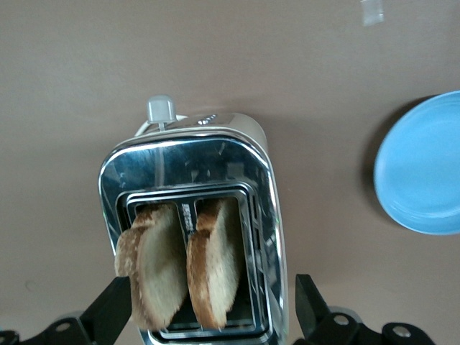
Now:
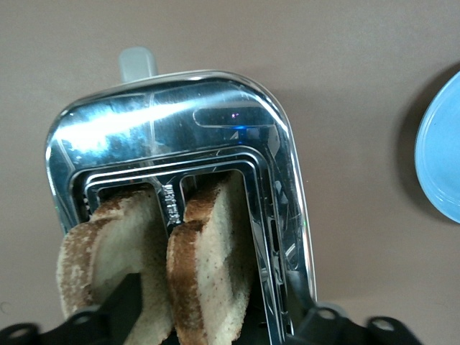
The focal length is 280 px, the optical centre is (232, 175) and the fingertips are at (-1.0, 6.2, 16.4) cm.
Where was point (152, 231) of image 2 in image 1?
[171, 233]
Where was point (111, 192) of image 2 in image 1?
[143, 206]
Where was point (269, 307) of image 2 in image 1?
[253, 288]
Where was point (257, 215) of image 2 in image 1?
[246, 226]
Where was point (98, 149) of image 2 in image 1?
[138, 178]
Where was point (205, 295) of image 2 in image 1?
[210, 280]
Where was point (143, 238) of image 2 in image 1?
[165, 238]
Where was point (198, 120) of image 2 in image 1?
[209, 163]
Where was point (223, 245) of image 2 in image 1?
[222, 245]
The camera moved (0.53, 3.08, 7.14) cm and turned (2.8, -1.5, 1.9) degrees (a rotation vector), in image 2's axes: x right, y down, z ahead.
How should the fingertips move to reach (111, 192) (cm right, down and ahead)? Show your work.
In image 1: (143, 206)
Lens distortion: small
Without the rotation = (143, 206) rotated by (-2.8, 1.5, -1.9) degrees = (152, 222)
Disparity in x = 152 − 111 = 41 px
Pixels from centre = 152 − 232 = -80 px
Depth = (focal length × move right − pixels from centre × move ahead) / disparity = (280 × 0.53 − (-80) × 7.14) / 41 = (148.4 − (-571.2)) / 41 = 719.6 / 41 = 17.6 cm
Right of the camera = (x − centre x) × depth / focal length = (111 − 232) × 17.6 / 280 = -7.6 cm
Down from the camera = (y − centre y) × depth / focal length = (192 − 175) × 17.6 / 280 = 1.1 cm
Offset = (right, down, depth) − fingertips = (-7.6, 1.1, 17.6) − (-1.0, 6.2, 16.4) = (-6.6, -5.1, 1.2) cm
Is that point where the fingertips would close? no
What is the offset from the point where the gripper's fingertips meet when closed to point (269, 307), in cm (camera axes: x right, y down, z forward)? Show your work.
In image 1: (253, 288)
Lens distortion: small
Without the rotation = (253, 288) rotated by (-2.8, 1.5, -1.9) degrees = (265, 304)
Disparity in x = 265 − 269 = -4 px, too small to triangulate
Depth ≈ 17.7 cm
Right of the camera = (x − centre x) × depth / focal length = (269 − 232) × 17.7 / 280 = 2.3 cm
Down from the camera = (y − centre y) × depth / focal length = (307 − 175) × 17.7 / 280 = 8.3 cm
Offset = (right, down, depth) − fingertips = (2.3, 8.3, 17.7) − (-1.0, 6.2, 16.4) = (3.3, 2.1, 1.3) cm
Is that point where the fingertips would close? no
